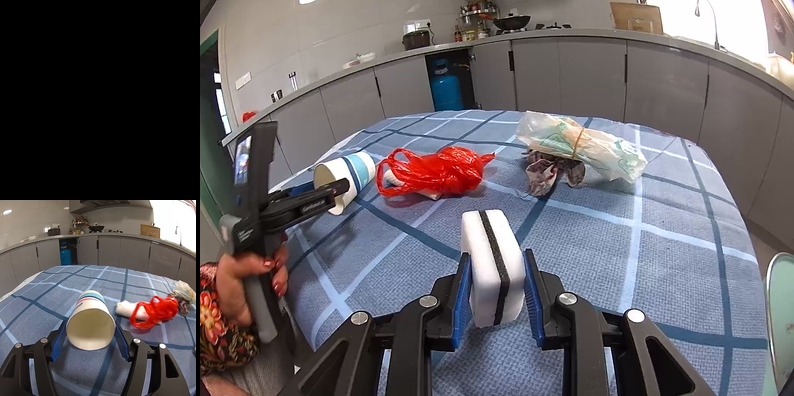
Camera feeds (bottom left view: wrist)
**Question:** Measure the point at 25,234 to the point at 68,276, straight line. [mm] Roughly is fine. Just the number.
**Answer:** 1722

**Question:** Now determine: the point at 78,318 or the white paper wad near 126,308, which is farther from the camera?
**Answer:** white paper wad near 126,308

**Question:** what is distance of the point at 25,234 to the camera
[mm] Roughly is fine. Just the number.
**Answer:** 1017

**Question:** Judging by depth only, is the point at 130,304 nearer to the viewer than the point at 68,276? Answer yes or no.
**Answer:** yes

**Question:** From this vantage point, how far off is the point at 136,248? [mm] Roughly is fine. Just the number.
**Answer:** 1046

